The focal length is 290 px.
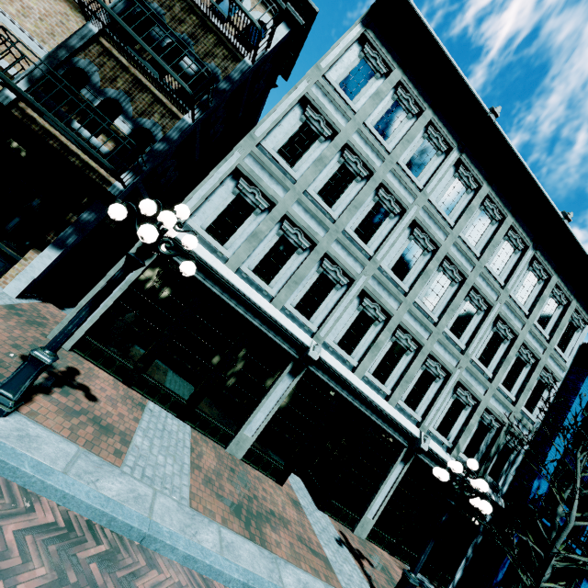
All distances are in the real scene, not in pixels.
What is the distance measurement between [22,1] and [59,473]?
10640mm

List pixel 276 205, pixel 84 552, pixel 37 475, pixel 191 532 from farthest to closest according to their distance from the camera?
1. pixel 276 205
2. pixel 191 532
3. pixel 37 475
4. pixel 84 552

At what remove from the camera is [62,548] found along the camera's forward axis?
3.06 metres

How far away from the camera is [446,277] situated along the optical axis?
10.3 metres

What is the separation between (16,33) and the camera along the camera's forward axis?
7.11 m

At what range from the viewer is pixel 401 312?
9500 mm

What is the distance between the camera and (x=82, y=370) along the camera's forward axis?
6.31m

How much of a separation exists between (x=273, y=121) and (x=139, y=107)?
3655mm

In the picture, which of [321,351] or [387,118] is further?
[387,118]

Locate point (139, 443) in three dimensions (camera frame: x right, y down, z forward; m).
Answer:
(-2.83, 2.73, 5.37)

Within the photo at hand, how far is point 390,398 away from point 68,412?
328 inches

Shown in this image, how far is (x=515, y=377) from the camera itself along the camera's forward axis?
37.8 ft

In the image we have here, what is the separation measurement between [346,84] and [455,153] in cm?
442

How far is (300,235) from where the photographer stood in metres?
8.44

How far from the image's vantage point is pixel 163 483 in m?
4.84

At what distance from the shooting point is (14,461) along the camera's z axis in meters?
3.35

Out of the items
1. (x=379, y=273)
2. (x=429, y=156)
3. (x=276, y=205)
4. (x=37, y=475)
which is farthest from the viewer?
(x=429, y=156)

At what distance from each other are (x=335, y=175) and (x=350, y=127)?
4.83 ft

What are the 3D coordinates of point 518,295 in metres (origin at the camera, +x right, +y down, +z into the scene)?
(8.80, 0.05, 11.52)

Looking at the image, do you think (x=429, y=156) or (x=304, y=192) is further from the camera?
(x=429, y=156)

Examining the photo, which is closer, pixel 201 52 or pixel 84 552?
pixel 84 552

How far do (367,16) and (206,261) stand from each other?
29.6 feet

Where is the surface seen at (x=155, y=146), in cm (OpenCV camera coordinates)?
(-376, -401, 799)
